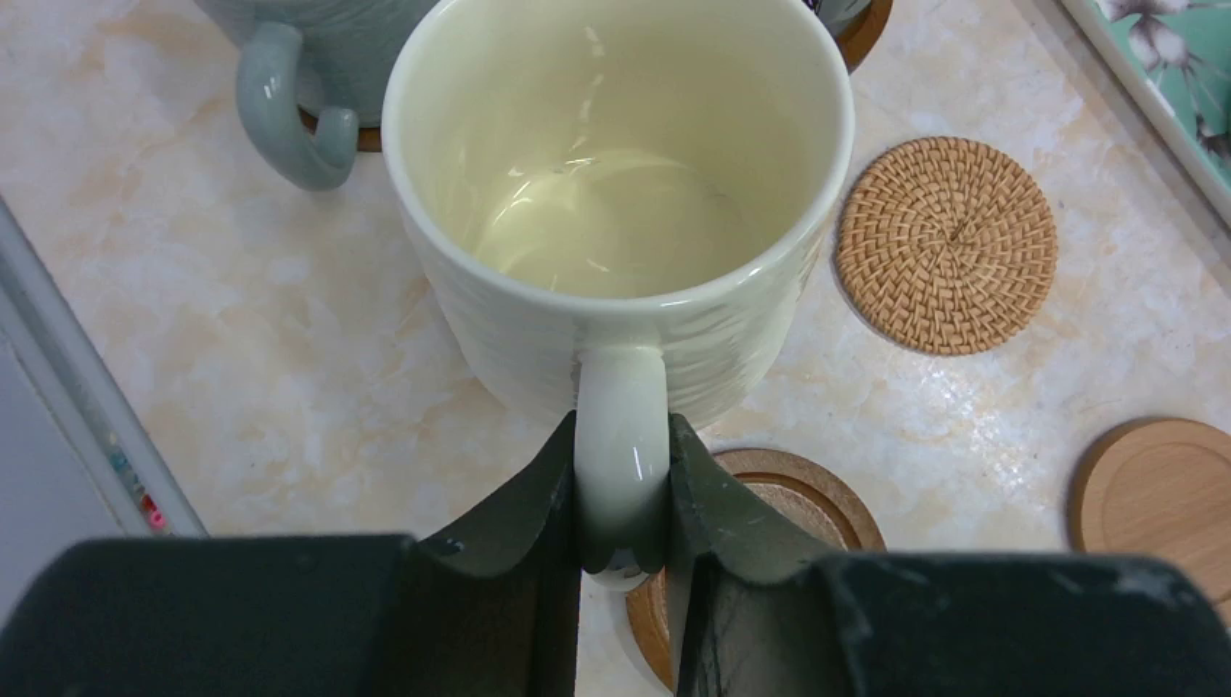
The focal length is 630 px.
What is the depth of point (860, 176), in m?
0.282
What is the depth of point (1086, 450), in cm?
27.3
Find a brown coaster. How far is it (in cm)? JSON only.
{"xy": [784, 478], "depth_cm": 26.3}
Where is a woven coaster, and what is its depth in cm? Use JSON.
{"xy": [947, 243], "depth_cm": 27.6}
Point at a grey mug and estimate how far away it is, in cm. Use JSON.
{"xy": [318, 44], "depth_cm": 21.0}
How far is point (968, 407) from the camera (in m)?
0.274
